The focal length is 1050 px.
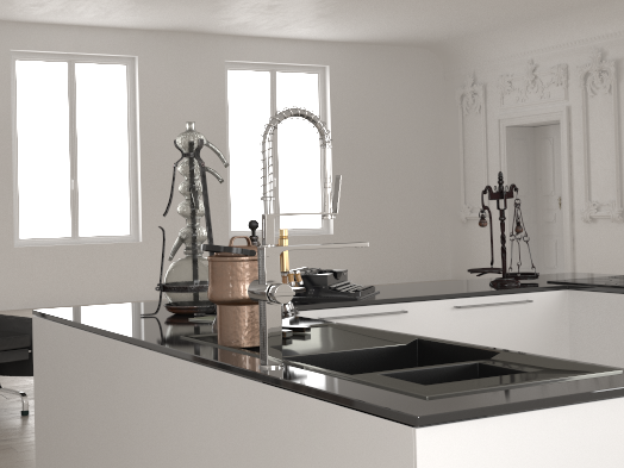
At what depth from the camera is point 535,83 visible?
15489 mm

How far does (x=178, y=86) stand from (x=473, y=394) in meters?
13.5

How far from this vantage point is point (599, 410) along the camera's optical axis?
1.95 meters

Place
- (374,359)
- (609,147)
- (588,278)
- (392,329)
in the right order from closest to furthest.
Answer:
(374,359)
(392,329)
(588,278)
(609,147)

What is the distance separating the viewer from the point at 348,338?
2840 millimetres

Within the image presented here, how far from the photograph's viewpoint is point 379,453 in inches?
73.0

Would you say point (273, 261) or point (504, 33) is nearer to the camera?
point (273, 261)

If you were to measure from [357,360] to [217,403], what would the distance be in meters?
0.40

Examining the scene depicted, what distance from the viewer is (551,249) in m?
16.1

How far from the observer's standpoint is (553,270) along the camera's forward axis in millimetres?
16168

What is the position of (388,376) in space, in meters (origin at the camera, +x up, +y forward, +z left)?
(-0.30, 2.21, -0.16)

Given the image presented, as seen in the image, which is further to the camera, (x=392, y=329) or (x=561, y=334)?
(x=561, y=334)

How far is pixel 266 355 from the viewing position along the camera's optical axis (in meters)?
2.32

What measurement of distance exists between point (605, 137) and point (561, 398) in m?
13.0

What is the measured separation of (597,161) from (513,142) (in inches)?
77.0

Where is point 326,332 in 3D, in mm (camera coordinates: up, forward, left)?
(-276, 2964, -42)

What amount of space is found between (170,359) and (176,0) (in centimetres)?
1063

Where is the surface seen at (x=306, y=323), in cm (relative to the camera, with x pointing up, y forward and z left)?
(-27, 320, 2)

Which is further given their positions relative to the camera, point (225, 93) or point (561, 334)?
point (225, 93)

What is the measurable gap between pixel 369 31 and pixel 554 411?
1391 centimetres

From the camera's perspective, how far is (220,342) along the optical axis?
269 centimetres

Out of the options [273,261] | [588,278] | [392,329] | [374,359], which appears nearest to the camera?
[273,261]

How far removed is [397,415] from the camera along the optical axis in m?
1.80
